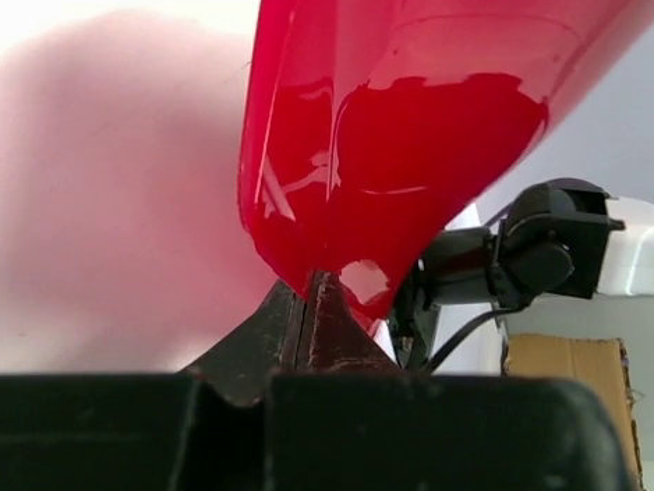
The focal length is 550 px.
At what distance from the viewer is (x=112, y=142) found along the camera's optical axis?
7.33 inches

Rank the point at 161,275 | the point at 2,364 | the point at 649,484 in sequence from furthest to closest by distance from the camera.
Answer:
1. the point at 649,484
2. the point at 161,275
3. the point at 2,364

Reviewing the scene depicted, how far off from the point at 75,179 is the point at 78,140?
0.043 ft

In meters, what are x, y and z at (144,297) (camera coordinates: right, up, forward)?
(-0.064, -0.018, 0.194)

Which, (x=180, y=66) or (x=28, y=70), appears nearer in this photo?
(x=28, y=70)

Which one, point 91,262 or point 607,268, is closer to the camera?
point 91,262

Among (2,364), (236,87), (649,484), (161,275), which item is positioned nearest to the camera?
(2,364)

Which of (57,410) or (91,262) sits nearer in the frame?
(57,410)

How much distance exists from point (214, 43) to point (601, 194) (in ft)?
0.99

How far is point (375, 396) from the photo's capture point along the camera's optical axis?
0.03m

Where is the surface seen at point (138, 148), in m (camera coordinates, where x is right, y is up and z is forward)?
(-0.068, 0.035, 0.198)

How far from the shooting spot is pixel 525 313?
0.83 meters

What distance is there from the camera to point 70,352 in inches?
6.47

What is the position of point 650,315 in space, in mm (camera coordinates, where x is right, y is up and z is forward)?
(462, -100, 776)

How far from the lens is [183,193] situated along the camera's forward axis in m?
0.22

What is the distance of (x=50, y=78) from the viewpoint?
0.17 m

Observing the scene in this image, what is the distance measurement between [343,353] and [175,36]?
17.9 centimetres

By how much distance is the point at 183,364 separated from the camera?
209 mm

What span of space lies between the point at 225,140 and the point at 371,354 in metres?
0.18

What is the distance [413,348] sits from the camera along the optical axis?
0.44m

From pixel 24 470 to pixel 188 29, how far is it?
22.8 cm

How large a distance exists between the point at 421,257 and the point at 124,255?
0.995 ft

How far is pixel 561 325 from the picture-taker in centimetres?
83.4
